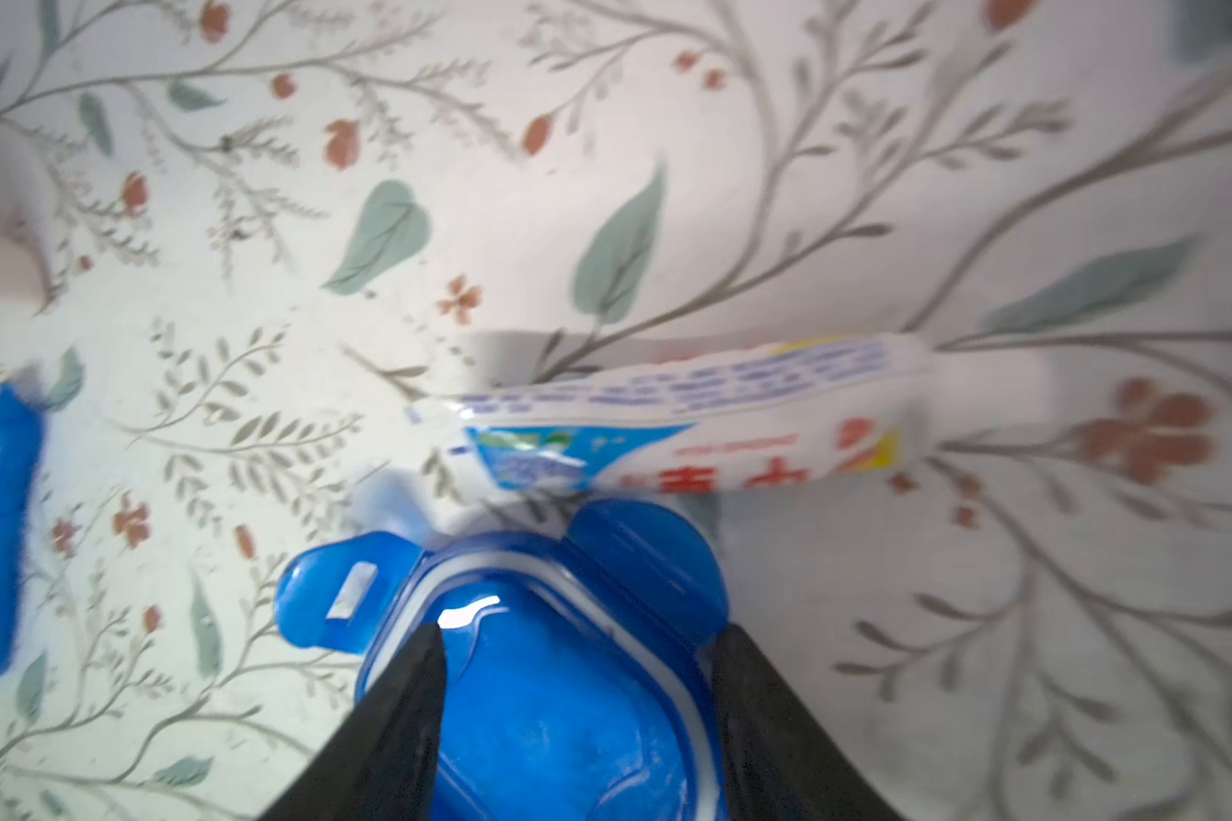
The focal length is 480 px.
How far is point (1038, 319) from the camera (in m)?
0.081
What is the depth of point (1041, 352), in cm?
8.1
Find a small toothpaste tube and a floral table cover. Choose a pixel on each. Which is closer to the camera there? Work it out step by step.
Small toothpaste tube: at (779, 413), depth ≈ 8.0 cm
Floral table cover: at (360, 184), depth ≈ 12.1 cm
Depths: 8.0 < 12.1
Answer: small toothpaste tube
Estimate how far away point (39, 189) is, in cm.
16.0
